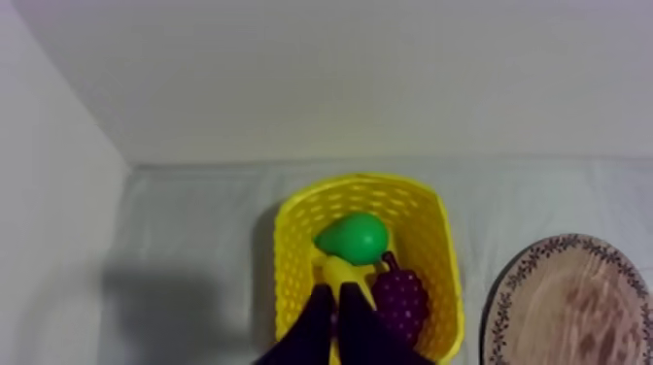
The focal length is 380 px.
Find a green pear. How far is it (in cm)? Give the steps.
Location: (353, 238)
Edge pixels: (329, 225), (387, 250)
Span in the image = √((387 − 329)² + (250 − 225)²) = 63 px
True span ≈ 7.5 cm
Distance = focal length × true span / span in the image = 380 × 7.5 / 63 = 45.2 cm
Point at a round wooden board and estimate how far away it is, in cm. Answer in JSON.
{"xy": [573, 304], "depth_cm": 42.1}
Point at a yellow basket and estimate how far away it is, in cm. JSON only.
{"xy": [292, 254], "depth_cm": 41.8}
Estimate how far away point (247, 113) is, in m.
0.461
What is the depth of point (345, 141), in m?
0.508
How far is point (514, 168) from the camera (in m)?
0.519
